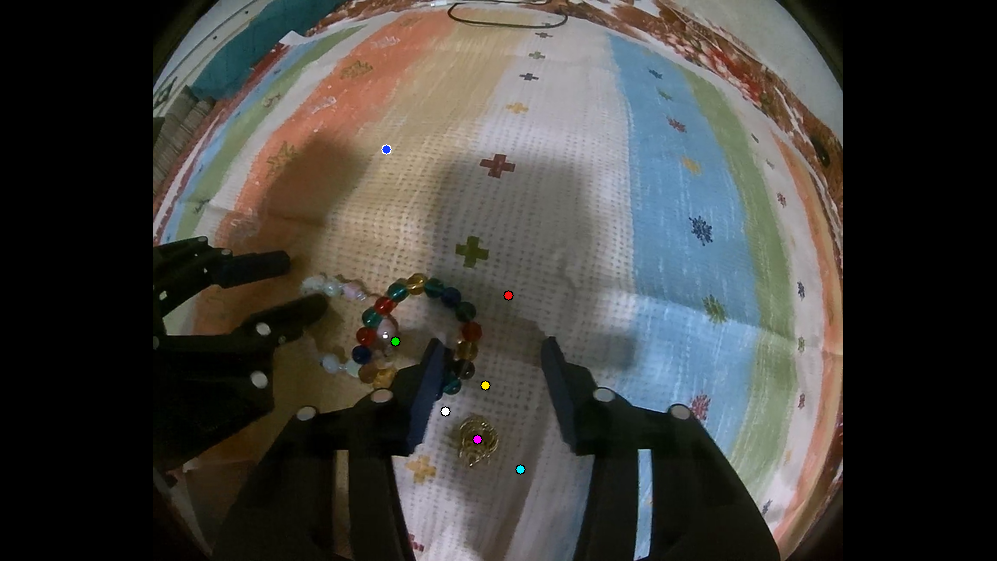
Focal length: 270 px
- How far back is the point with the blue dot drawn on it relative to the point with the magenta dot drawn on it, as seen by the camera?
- roughly 4.4 centimeters
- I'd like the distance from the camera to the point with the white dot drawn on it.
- roughly 10.9 centimeters
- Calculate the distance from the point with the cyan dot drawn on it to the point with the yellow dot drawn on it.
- roughly 4.5 centimeters
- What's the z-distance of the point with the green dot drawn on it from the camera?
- roughly 11.8 centimeters
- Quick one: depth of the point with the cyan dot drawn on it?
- roughly 10.1 centimeters
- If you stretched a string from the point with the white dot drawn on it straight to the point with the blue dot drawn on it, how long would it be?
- roughly 16.0 centimeters
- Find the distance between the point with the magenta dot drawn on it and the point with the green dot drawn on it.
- roughly 6.0 centimeters
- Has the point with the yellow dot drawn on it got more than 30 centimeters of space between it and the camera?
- no
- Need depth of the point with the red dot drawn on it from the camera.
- roughly 12.3 centimeters
